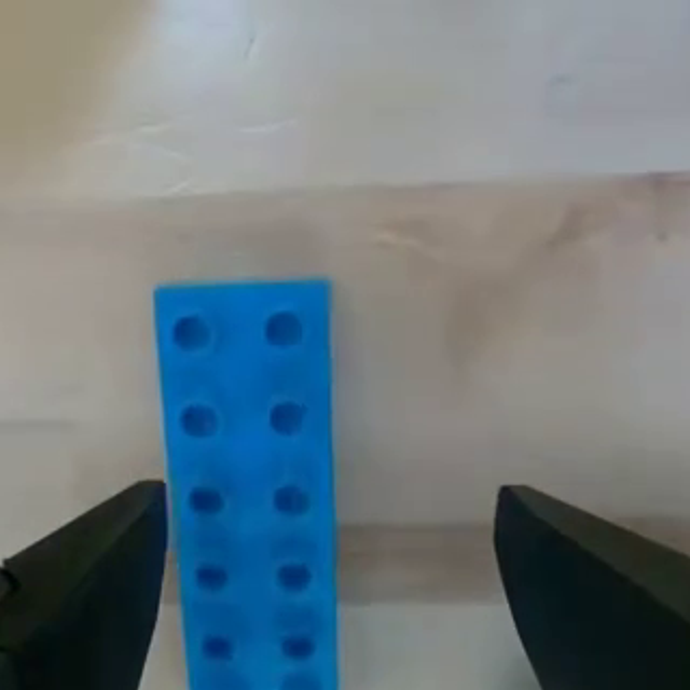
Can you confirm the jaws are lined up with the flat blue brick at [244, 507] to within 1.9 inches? Yes
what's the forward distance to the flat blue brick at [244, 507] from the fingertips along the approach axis 0.022 meters
